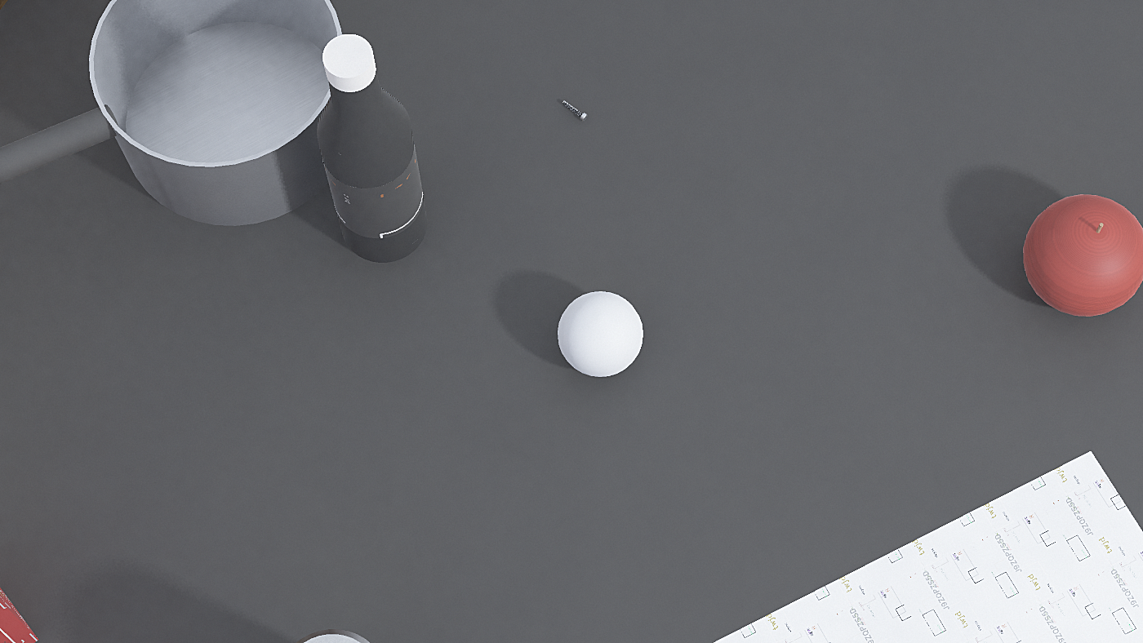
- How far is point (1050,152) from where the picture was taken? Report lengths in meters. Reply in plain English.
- 1.47 meters from the camera.
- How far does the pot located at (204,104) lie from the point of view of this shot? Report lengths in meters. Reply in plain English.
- I'd say 1.49 meters.
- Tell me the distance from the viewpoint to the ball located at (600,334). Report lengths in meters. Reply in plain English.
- 1.36 meters or so.
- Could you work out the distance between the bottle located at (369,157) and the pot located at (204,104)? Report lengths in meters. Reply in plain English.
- Just about 0.23 meters.
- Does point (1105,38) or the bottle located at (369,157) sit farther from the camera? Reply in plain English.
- Point (1105,38) is farther.
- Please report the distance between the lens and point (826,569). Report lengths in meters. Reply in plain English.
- Point (826,569) sits about 1.35 meters away.
